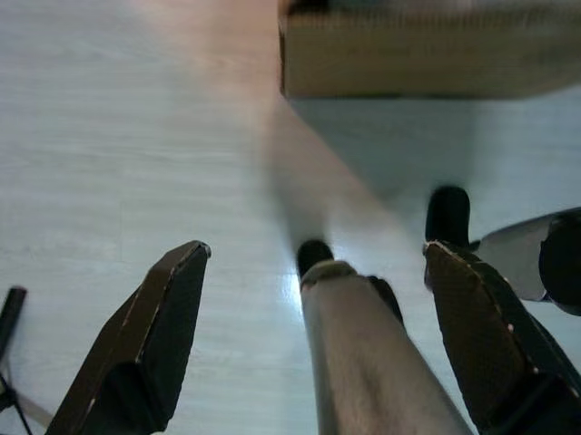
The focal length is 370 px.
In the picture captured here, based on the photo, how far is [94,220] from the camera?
1.995ft

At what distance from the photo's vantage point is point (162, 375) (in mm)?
75

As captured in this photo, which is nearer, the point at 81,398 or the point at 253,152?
the point at 81,398

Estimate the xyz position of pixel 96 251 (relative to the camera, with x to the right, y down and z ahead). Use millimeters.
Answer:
(-328, 58, 613)

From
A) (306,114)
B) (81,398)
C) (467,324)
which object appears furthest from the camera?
(306,114)

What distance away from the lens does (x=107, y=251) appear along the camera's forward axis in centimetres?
61.3

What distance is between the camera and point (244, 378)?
0.625m

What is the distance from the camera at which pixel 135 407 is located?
0.073 m

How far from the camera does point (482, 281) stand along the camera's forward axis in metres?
0.081

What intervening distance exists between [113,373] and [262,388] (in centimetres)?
61.4

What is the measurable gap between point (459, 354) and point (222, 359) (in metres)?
0.596

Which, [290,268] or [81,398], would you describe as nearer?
[81,398]

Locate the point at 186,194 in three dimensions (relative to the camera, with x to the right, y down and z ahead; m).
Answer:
(-0.169, -0.035, 0.584)

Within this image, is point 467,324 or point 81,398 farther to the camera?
point 467,324

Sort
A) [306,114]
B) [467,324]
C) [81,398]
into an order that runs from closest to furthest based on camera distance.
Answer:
[81,398] → [467,324] → [306,114]

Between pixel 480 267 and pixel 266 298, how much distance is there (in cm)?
53.3

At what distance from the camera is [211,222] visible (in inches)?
23.14

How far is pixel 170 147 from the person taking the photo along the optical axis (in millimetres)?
580

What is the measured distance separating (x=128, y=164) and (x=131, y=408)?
1.897ft

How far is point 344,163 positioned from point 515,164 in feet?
0.880

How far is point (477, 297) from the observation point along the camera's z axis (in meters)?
0.082

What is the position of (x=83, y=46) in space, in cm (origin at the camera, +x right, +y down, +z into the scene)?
(-33.1, -26.8, 57.8)

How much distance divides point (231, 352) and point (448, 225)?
403 millimetres
